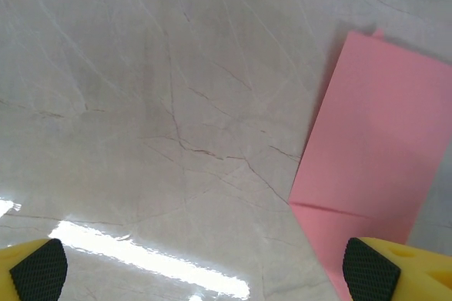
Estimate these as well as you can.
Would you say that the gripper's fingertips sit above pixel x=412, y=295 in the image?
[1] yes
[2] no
[1] yes
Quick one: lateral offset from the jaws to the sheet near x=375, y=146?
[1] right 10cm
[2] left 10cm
[1] right 10cm
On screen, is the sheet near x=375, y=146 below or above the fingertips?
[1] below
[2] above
[2] above
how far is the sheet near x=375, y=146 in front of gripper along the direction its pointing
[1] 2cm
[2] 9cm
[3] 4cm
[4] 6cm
[2] 9cm
